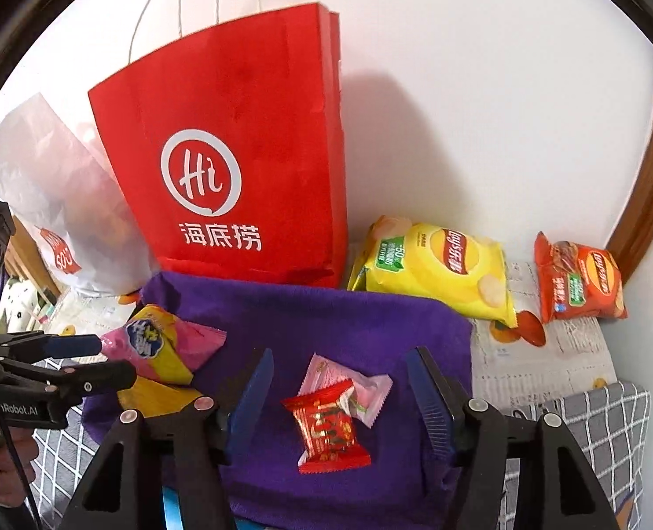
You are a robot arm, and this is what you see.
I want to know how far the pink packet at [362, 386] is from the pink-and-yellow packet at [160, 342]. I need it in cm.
17.3cm.
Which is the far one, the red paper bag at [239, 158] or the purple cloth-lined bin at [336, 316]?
The purple cloth-lined bin.
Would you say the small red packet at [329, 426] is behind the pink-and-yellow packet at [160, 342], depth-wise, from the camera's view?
No.
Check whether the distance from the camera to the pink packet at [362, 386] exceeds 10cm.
Yes.
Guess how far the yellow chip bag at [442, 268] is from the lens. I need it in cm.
26.1cm.
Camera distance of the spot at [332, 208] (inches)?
7.9in.
